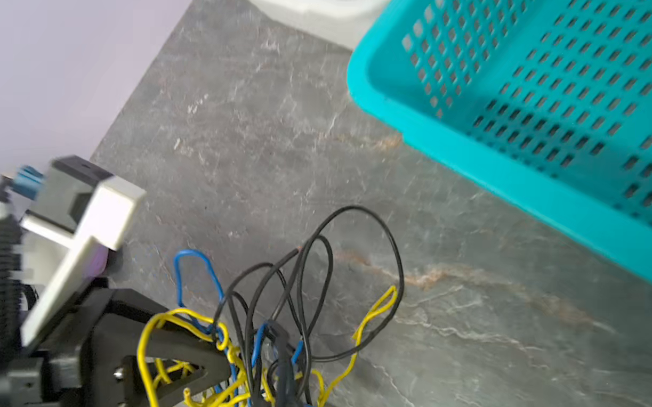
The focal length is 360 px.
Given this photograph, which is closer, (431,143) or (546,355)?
(431,143)

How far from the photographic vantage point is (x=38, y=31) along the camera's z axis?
1.457ft

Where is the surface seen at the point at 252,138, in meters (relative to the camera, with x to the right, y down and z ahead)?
(-0.082, -0.067, 0.389)

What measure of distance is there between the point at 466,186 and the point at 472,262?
0.054 m

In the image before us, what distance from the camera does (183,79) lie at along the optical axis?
48.4 cm

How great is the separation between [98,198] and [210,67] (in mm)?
343

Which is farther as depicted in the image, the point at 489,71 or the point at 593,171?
the point at 489,71

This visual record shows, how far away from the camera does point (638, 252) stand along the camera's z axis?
147mm

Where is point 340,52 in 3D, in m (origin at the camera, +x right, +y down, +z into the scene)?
(0.012, -0.146, 0.382)

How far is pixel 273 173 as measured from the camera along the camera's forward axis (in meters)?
0.361

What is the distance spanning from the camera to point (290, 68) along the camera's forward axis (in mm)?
403

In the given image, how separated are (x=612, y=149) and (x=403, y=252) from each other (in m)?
0.141

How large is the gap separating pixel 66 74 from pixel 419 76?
507 mm

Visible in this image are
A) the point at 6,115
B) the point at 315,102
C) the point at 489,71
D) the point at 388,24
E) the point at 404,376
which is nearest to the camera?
the point at 388,24

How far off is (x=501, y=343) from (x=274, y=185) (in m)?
0.221

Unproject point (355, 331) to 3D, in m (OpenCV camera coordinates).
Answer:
(0.021, 0.091, 0.278)

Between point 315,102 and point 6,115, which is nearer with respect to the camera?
point 315,102

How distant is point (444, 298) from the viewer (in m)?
0.264

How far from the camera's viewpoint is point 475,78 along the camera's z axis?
29.7 centimetres

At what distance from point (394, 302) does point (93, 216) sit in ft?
0.685

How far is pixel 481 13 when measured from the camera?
0.892 ft

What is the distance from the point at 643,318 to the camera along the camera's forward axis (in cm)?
22.5

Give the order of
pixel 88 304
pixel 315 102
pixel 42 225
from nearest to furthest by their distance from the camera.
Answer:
1. pixel 42 225
2. pixel 88 304
3. pixel 315 102
